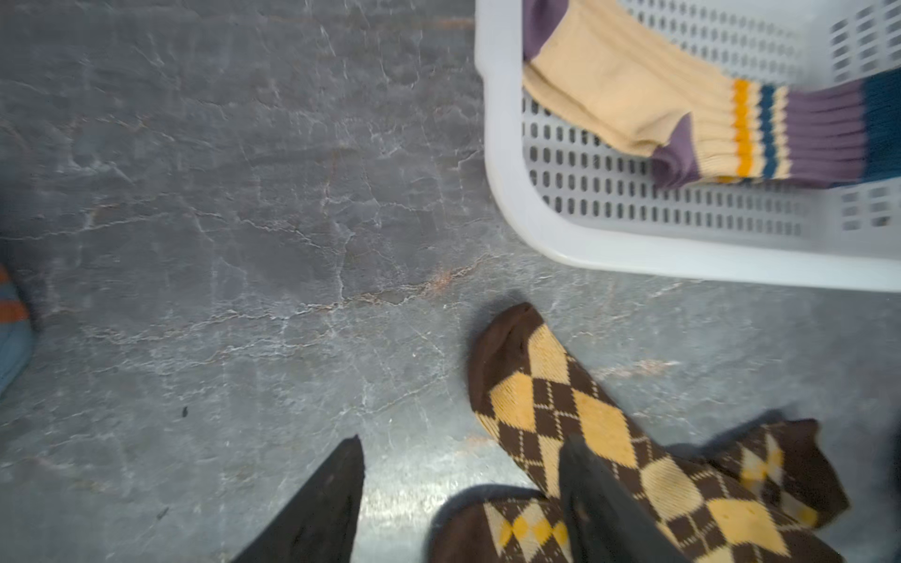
Fingertips to the white basket at <580, 202>: how far? -> around 18.9 centimeters
how far to the tan argyle sock at <536, 399> from the fingertips -> around 12.6 centimeters
